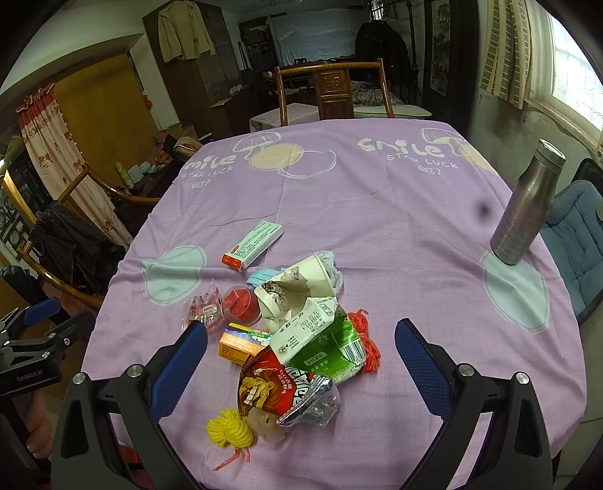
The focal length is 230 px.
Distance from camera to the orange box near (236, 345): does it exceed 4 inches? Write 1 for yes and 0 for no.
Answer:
1
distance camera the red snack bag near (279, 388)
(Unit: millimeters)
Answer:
Roughly 184 millimeters.
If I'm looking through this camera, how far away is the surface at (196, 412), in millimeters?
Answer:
224 millimeters, roughly.
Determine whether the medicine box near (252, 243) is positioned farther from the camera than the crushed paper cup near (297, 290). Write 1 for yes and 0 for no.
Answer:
1
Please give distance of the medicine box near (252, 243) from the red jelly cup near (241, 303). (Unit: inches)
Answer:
The distance is about 4.2 inches.
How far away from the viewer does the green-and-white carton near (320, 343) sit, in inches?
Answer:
It's roughly 9.0 inches from the lens.
